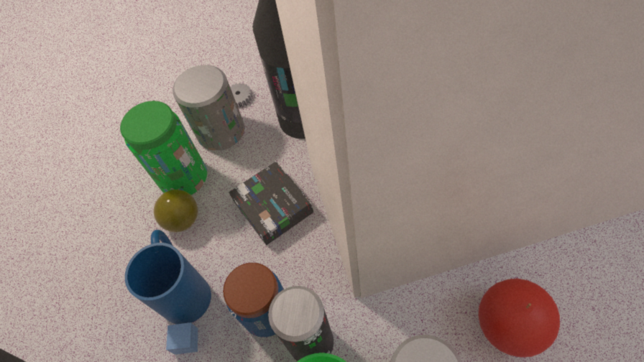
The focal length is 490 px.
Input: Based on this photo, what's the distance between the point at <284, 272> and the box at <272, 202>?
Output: Roughly 0.09 m.
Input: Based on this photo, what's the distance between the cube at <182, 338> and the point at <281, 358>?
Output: Roughly 0.12 m.
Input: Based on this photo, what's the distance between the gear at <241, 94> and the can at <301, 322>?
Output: Roughly 0.42 m.
